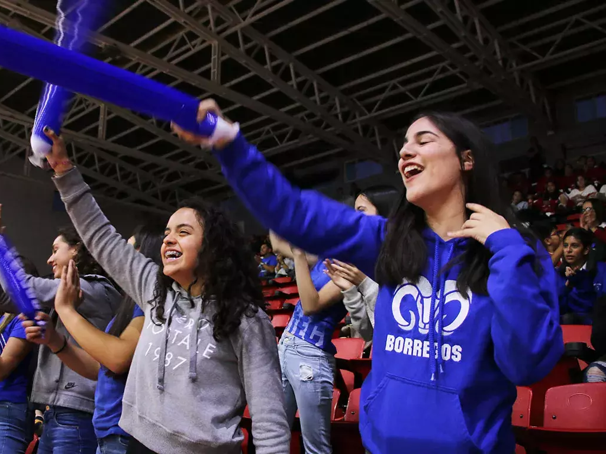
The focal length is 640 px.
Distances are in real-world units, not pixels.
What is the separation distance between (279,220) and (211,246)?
58cm

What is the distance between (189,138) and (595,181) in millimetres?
9315

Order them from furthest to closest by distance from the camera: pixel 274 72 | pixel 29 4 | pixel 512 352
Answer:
pixel 274 72 → pixel 29 4 → pixel 512 352

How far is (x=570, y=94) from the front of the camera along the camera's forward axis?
12022mm

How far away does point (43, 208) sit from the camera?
15306mm

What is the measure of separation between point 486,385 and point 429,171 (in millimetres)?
415

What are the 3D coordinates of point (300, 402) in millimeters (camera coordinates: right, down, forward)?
(-9, 676, 2461)

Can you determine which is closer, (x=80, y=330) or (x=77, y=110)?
(x=80, y=330)

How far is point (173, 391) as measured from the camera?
1.53 meters

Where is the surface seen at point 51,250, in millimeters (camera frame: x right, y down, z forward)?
(-6040, 575, 14981)

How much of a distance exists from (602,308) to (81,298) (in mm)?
2404

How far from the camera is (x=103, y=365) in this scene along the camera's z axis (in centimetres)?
186

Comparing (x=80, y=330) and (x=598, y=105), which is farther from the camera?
(x=598, y=105)

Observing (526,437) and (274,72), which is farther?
(274,72)

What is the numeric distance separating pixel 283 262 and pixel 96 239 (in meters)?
7.89

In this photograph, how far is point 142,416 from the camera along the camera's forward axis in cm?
152

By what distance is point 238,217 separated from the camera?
53.8ft

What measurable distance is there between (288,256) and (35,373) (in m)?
1.11

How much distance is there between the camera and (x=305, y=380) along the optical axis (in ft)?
8.10

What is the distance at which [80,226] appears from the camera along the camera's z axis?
5.71 ft

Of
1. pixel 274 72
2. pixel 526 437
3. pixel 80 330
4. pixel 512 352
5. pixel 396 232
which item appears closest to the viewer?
pixel 512 352

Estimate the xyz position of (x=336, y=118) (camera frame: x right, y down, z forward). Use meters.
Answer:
(0.63, -2.05, 12.11)

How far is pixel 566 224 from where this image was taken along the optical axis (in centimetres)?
811
